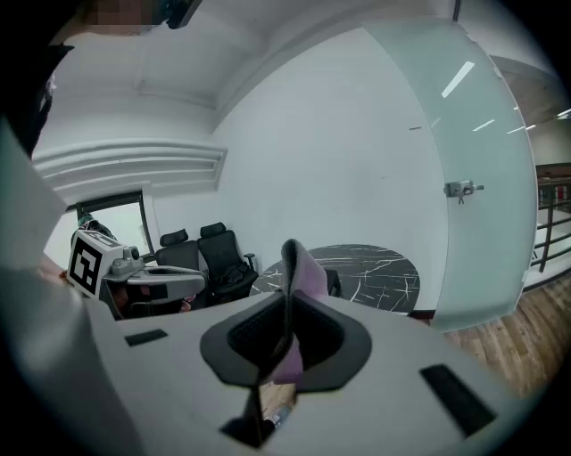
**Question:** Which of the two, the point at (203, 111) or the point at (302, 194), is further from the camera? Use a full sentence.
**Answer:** Of the pair the point at (203, 111) and the point at (302, 194), the one farther out is the point at (203, 111).

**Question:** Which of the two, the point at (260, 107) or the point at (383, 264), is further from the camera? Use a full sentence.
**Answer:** Of the pair the point at (260, 107) and the point at (383, 264), the one farther out is the point at (260, 107).

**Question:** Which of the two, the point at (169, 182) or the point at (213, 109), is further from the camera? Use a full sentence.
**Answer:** Of the pair the point at (169, 182) and the point at (213, 109), the one farther out is the point at (213, 109).

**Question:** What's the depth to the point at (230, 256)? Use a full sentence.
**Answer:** The point at (230, 256) has a depth from the camera of 1.68 m.

